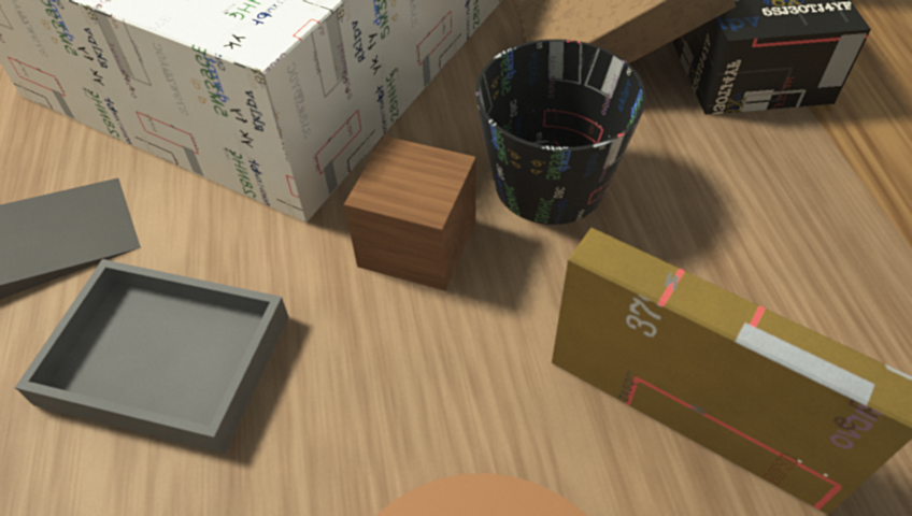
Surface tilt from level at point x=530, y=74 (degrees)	81
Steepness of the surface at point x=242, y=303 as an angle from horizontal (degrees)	90
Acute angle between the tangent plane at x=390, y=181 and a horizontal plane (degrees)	0
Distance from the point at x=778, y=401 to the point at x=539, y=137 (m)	0.154
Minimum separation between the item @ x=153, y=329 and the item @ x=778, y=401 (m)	0.094
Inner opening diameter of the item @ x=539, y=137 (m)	0.057
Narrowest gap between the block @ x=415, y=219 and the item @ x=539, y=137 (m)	0.008
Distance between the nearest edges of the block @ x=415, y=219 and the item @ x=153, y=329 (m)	0.031
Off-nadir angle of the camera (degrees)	38
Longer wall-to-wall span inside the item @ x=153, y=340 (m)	0.063
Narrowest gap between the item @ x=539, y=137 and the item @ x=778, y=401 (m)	0.042
